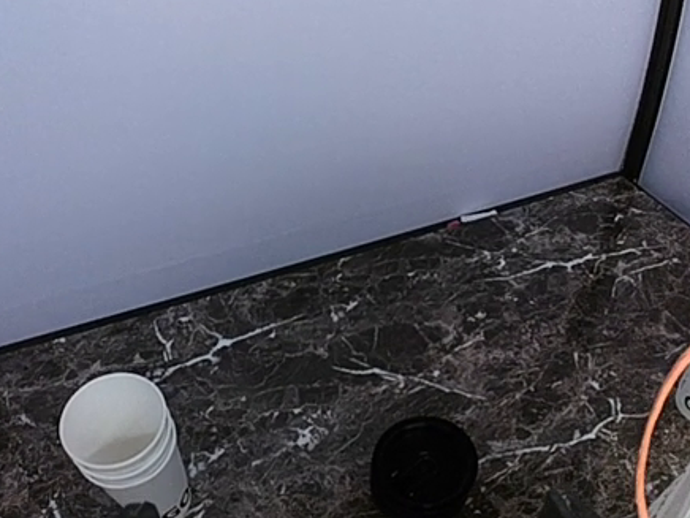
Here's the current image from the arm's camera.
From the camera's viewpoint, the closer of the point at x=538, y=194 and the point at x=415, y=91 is the point at x=415, y=91.
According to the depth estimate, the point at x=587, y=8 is 699 mm from the camera.
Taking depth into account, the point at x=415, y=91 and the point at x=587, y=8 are 318 mm apart.
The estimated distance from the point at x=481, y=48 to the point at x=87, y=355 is 638 mm.
